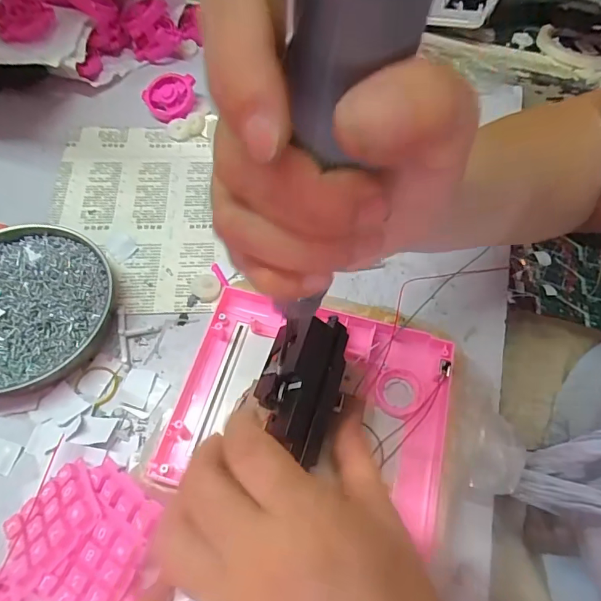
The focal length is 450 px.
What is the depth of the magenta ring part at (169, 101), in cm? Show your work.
Opposite edges: (141, 98), (196, 98)
Real span ≈ 5.6 cm
Apparent span = 196 - 141 = 55 px
Distance = focal length · real span / apparent span = 450 · 5.6 / 55 = 45.8 cm
